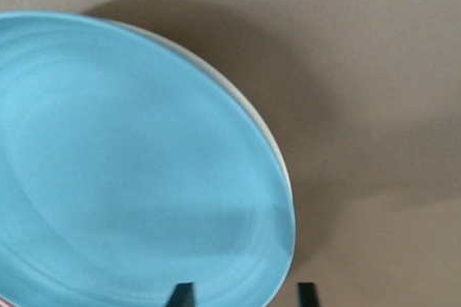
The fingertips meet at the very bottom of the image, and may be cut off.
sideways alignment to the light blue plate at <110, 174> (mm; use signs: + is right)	-77
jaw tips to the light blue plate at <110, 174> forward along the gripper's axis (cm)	6.0
